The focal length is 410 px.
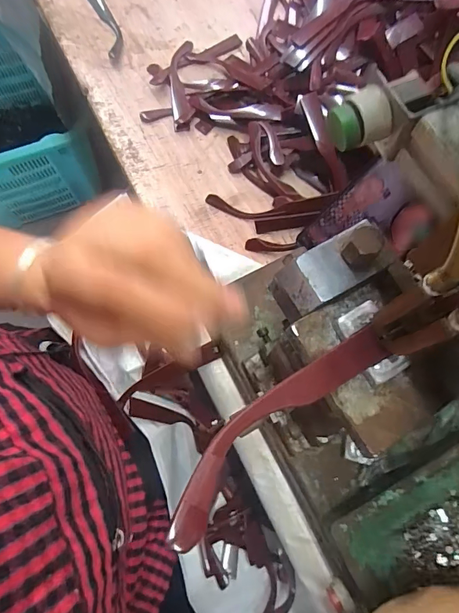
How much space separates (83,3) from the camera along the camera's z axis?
0.600 m

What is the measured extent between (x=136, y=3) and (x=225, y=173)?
35.4 centimetres

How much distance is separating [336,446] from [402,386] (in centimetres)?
15.4

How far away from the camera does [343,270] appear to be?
0.799ft

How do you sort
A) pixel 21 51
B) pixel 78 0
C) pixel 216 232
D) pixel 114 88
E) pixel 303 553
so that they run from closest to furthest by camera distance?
pixel 303 553 → pixel 216 232 → pixel 114 88 → pixel 78 0 → pixel 21 51

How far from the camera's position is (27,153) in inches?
42.94

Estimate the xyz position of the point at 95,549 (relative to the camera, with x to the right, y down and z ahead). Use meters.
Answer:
(-0.076, 0.137, 0.244)

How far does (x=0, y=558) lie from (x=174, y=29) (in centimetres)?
66.6

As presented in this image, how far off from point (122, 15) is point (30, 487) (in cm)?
66.0

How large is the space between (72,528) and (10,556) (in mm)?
46

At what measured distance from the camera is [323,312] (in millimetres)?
243

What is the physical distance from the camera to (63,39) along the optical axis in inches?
22.62

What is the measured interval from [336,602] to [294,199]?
380 millimetres

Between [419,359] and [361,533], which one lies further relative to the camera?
[361,533]

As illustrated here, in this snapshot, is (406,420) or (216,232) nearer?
(406,420)

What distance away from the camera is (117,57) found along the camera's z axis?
55.8 cm

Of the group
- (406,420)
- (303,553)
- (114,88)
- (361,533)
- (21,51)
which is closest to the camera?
(406,420)

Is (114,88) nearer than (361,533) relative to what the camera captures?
No

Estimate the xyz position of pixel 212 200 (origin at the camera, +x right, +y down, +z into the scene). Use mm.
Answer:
(-21, -130, 488)

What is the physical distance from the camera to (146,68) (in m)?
0.560

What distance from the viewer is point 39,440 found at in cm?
25.6

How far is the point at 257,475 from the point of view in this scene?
0.418 meters

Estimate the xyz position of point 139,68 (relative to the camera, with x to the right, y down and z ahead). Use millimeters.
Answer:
(-130, -343, 562)
